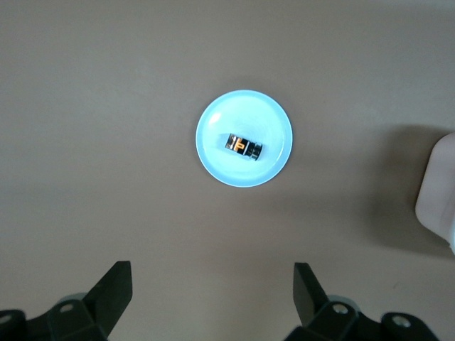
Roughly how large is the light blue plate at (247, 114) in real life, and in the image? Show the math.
Physical size: about 18.6 cm
Opposite edges: (244, 90), (244, 187)
Apparent size = 187 - 90 = 97 px
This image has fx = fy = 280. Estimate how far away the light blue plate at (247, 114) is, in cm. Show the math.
Depth = focal length * physical size / apparent size = 280 * 18.6 / 97 = 53.7 cm
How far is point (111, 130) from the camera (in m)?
0.552
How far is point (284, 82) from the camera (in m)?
0.527
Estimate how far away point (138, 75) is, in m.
0.533
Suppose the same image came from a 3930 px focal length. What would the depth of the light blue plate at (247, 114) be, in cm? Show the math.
Depth = focal length * physical size / apparent size = 3930 * 18.6 / 97 = 753.6 cm
